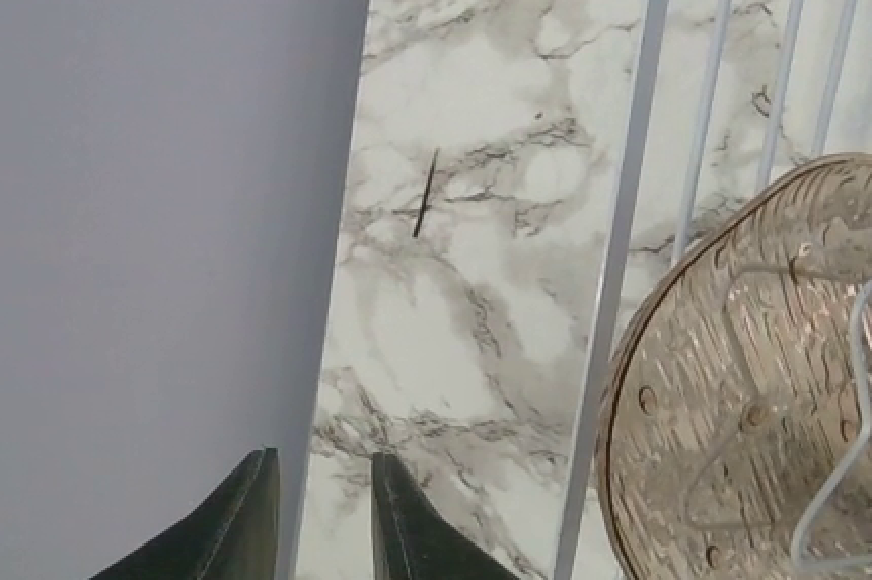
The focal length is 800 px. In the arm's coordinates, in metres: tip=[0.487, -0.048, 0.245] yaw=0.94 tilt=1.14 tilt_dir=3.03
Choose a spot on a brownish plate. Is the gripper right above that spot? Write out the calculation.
Brownish plate: at (729, 420)
Where the gripper would land: (778, 432)
Offset right in the image ≈ 0.027 m (as if seen from straight overhead; perspective puts the point's pixel left of the landing spot)
Offset up in the image ≈ 0.007 m
Image right, in the arm's axes = (cos(yaw), sin(yaw)) = (cos(0.94), sin(0.94)) = (0.590, 0.808)
Image up, in the arm's axes = (-sin(yaw), cos(yaw)) = (-0.808, 0.590)
Move = offset right × image right + offset up × image up = 0.027 × (0.590, 0.808) + 0.007 × (-0.808, 0.590) = (0.010, 0.026) m
Target = tip + move = (0.487, -0.048) + (0.010, 0.026) = (0.497, -0.022) m
Distance to move = √(0.010² + 0.026²) = 0.028 m
Lined up (within 0.02 m)? 0.028 ≥ 0.02, so no
